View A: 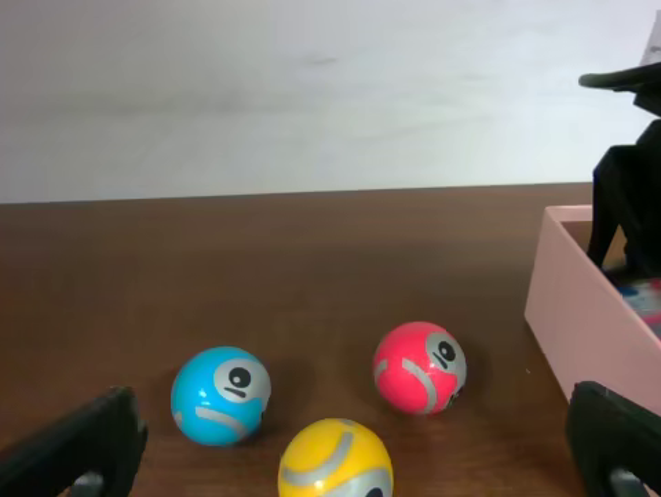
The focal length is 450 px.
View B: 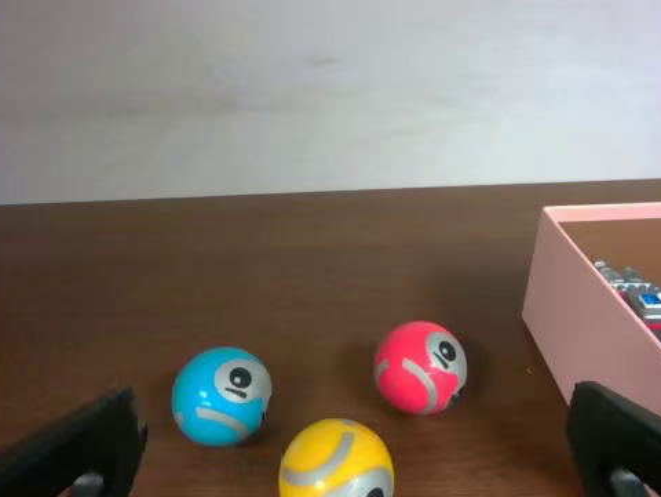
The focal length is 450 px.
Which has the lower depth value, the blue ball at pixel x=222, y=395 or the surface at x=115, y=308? the blue ball at pixel x=222, y=395
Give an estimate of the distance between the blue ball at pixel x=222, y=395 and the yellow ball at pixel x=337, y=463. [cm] 8.1cm
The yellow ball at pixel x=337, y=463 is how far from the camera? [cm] 20.8cm
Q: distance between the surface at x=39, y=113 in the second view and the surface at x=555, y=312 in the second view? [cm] 64.2cm
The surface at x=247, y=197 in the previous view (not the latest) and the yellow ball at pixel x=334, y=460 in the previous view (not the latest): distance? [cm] 46.6cm
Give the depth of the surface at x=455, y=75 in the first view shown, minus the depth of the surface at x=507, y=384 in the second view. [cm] 22.8cm
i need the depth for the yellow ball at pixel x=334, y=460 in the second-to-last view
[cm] 20.9cm
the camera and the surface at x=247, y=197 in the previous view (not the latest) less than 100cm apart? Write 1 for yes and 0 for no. 1
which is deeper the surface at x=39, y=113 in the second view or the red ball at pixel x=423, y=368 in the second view the surface at x=39, y=113 in the second view
